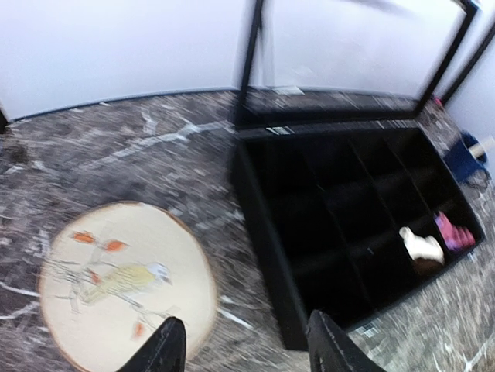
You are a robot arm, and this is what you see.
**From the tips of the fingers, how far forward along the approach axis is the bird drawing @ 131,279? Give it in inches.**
approx. 5.4 inches

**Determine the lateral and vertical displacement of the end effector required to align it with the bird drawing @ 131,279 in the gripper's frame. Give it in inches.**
left by 4.8 inches, down by 4.4 inches

